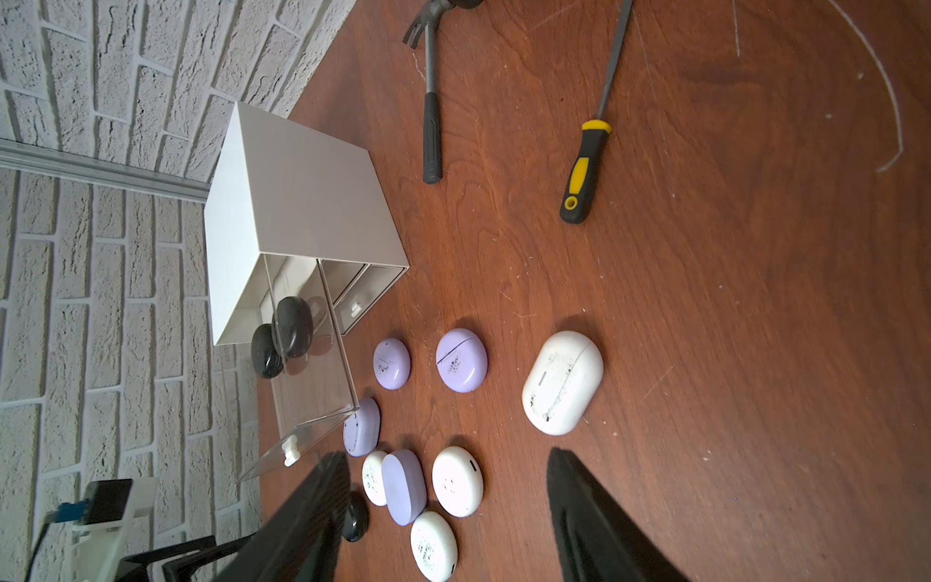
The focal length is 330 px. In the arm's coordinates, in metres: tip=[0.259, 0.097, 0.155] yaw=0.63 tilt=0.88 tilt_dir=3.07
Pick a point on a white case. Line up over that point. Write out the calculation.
White case: pixel (561, 384)
Where the gripper would land: (613, 384)
Offset right in the image ≈ -0.023 m
Offset up in the image ≈ -0.001 m
Image right, in the arm's axes = (cos(yaw), sin(yaw)) = (cos(0.63), sin(0.63)) = (0.808, 0.589)
Image up, in the arm's axes = (-sin(yaw), cos(yaw)) = (-0.589, 0.808)
Move = offset right · image right + offset up · image up = -0.023 · (0.808, 0.589) + (-0.001) · (-0.589, 0.808) = (-0.018, -0.014) m
Target = tip + move = (0.259, 0.097) + (-0.018, -0.014) = (0.241, 0.083) m
Length of the move = √((-0.018)² + (-0.014)²) = 0.023 m
Lined up to begin with (within 0.02 m)? 0.023 ≥ 0.02, so no
